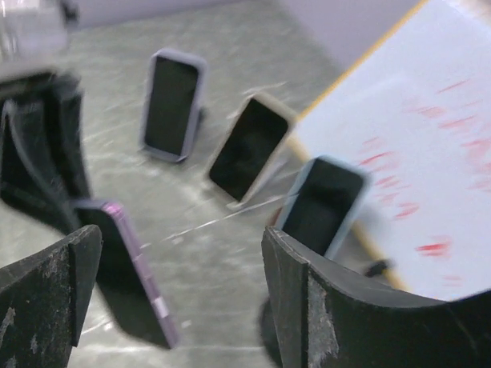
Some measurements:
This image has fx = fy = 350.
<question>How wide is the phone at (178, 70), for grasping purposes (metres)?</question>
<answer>0.079 metres</answer>
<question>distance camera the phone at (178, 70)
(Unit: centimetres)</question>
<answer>46.5 centimetres</answer>
